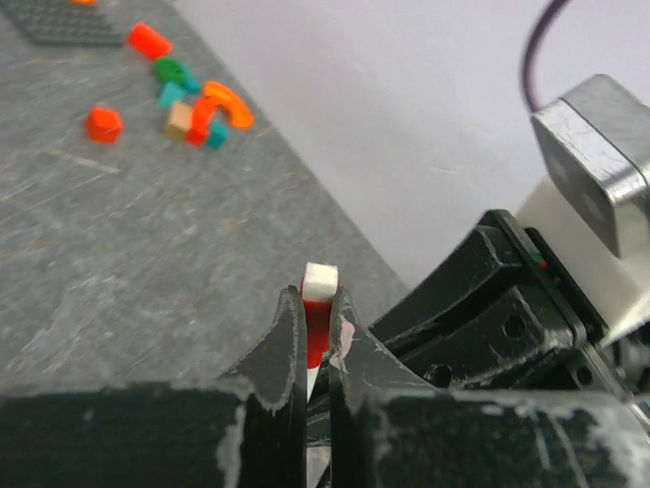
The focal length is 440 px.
Prompt: I'd like to know the distance between the spot at pixel [418, 363] and the spot at pixel [33, 276]. [centimeters]
Response: around 31.8 centimetres

Prompt: Which has the larger depth value, the spot at pixel [494, 236] or the spot at pixel [341, 381]?
Response: the spot at pixel [494, 236]

Prompt: I want to know how far the spot at pixel [494, 236] is from the spot at pixel [462, 149]. [centimeters]
Response: around 54.8 centimetres

Prompt: nearer the camera? the spot at pixel [418, 363] or the spot at pixel [202, 372]
Response: the spot at pixel [418, 363]

Prompt: which is nearer, the spot at pixel [462, 149] or the spot at pixel [33, 276]
Response: the spot at pixel [33, 276]

Prompt: What's the z-distance of the spot at pixel [440, 267] from the camera in centimeters?
Response: around 17.0 centimetres

Prompt: The spot at pixel [202, 372] to the spot at pixel [341, 381], how far in centimeters?
Response: around 34.9 centimetres

